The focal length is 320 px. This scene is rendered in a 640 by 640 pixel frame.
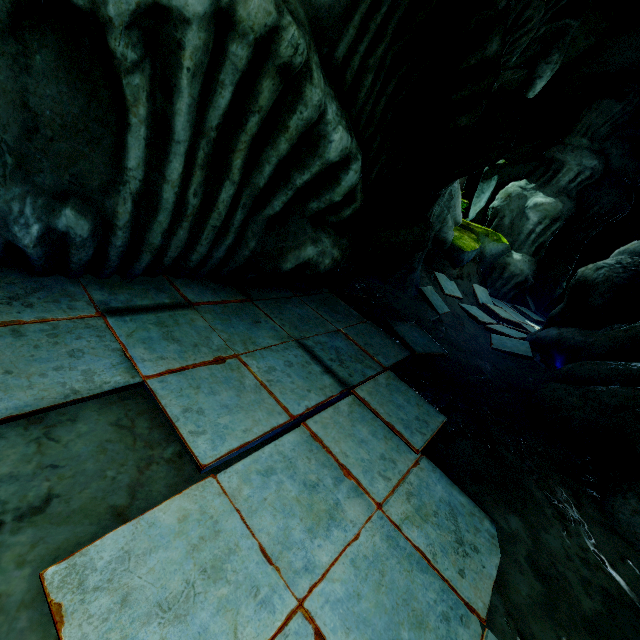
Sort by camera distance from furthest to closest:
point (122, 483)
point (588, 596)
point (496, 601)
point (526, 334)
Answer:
point (526, 334), point (588, 596), point (496, 601), point (122, 483)

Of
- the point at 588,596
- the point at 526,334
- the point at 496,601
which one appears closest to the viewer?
the point at 496,601

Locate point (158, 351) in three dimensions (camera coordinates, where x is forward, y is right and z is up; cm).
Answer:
(251, -127, -25)

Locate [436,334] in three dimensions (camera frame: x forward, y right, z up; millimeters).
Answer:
(5977, 2176, -271)

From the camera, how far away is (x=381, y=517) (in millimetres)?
2131

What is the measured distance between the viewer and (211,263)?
340 cm

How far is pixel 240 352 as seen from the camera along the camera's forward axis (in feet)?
9.68

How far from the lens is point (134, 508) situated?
64.5 inches

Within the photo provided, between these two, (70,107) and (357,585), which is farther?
(70,107)

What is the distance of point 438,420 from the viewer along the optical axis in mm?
3234

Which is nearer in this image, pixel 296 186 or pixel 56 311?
pixel 56 311

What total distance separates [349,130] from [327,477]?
274 centimetres

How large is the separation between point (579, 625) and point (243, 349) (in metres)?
3.02

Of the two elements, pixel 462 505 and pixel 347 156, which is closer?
pixel 462 505

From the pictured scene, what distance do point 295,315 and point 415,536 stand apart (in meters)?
2.58

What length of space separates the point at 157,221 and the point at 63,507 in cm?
208

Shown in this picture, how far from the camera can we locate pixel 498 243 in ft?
32.4

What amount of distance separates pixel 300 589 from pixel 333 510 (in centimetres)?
49

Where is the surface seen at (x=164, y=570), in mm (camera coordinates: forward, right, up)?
(1455, -707, -1139)

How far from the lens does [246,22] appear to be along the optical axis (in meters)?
1.91

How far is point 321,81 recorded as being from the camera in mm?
2342

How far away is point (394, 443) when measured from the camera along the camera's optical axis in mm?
2748

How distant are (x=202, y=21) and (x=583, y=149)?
11.4m
